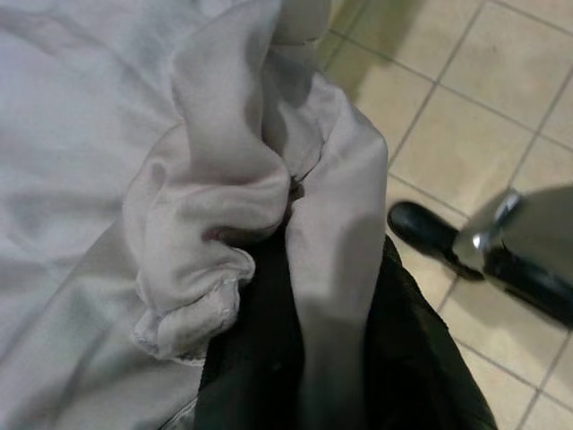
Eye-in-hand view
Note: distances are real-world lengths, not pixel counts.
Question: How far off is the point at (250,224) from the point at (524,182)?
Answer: 71.2 centimetres

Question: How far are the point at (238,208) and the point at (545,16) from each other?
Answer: 85.1 centimetres

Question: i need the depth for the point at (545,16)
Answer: 66.3 centimetres

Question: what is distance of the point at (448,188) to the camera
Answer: 64.1 centimetres

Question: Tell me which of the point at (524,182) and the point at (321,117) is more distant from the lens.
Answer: The point at (524,182)

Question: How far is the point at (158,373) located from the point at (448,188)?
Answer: 64.4 centimetres

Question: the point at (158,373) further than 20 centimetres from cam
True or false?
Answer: False

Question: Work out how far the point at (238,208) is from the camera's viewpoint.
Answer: 6.5 centimetres

